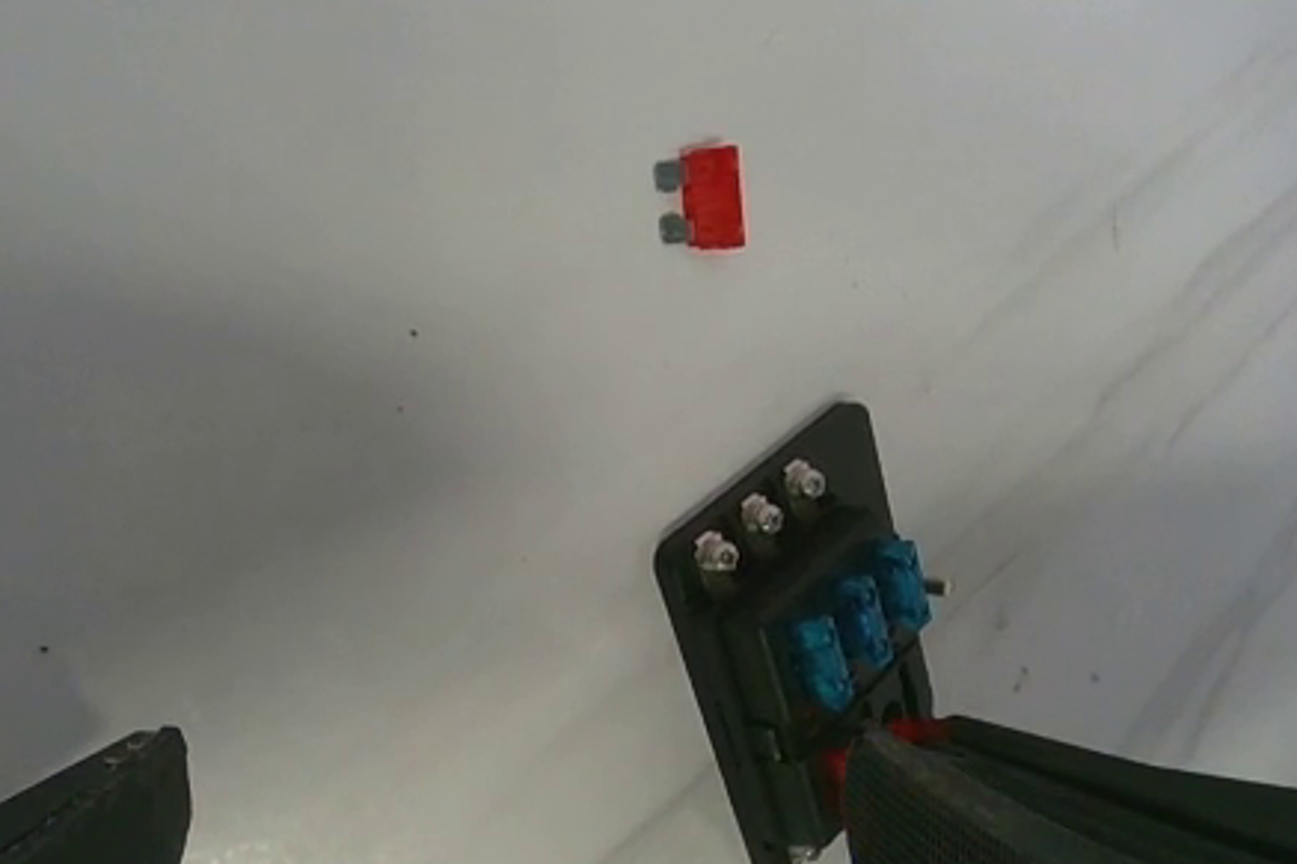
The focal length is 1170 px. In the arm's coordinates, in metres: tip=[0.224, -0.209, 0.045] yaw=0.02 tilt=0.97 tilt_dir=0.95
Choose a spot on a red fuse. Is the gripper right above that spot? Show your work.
Red fuse: pixel (707, 185)
Spot straight below the gripper: (311, 694)
Offset right in the picture ≈ 0.086 m
Offset up in the picture ≈ 0.084 m
Picture right, in the arm's axes = (cos(yaw), sin(yaw)) = (cos(0.02), sin(0.02)) = (1.000, 0.020)
Picture up, in the arm's axes = (-sin(yaw), cos(yaw)) = (-0.020, 1.000)
Move = offset right * picture right + offset up * picture up = 0.086 * (1.000, 0.020) + 0.084 * (-0.020, 1.000) = (0.084, 0.086) m
New position = tip + move = (0.224, -0.209) + (0.084, 0.086) = (0.308, -0.123) m
Distance to move = sqrt(0.084^2 + 0.086^2) = 0.120 m
Lined up (within 0.02 m)? 0.120 >= 0.02, so no
